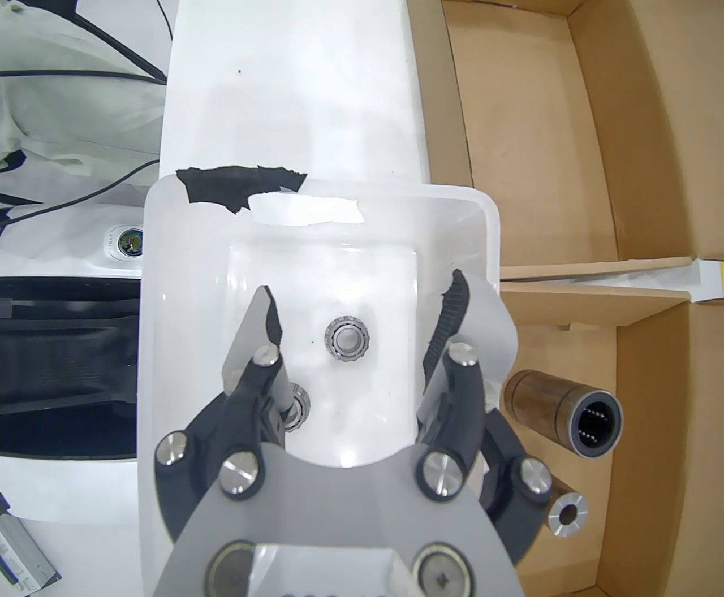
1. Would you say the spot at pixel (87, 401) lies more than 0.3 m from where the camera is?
Yes
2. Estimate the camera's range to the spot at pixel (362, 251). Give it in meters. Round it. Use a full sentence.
Looking through the camera, the spot at pixel (362, 251) is about 0.24 m away.
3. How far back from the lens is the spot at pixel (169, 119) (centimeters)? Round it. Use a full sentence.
The spot at pixel (169, 119) is at a depth of 24 cm.
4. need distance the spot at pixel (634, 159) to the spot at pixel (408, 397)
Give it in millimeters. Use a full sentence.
The actual distance between the spot at pixel (634, 159) and the spot at pixel (408, 397) is close to 320 mm.
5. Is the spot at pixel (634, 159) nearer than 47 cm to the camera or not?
Yes
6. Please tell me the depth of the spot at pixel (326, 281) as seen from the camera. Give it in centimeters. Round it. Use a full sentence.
Measured from the camera, the spot at pixel (326, 281) is 24 cm away.
